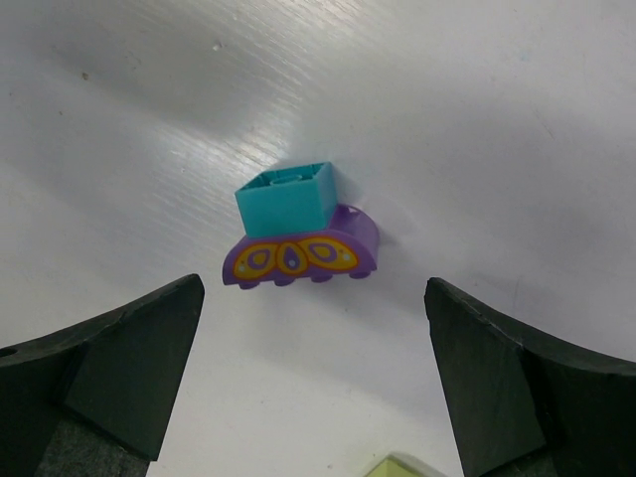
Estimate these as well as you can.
Operator: For this image, determine the depth of the teal brick at (289, 199). Give it in centimeters.
Robot: 14
Operator: Find the distance between pixel (523, 186) and the camera. Give it in centimeters.
Robot: 15
Operator: Depth reading at pixel (227, 46)? Give it in centimeters.
Robot: 15
Operator: the depth at pixel (79, 142)? Give it in centimeters.
Robot: 18
Operator: Distance of pixel (519, 263) from the lens? Give it in centimeters.
Robot: 17
Operator: If I drew a straight line from pixel (79, 142) to the teal brick at (289, 199), how long would it be? Give it in centimeters.
Robot: 11
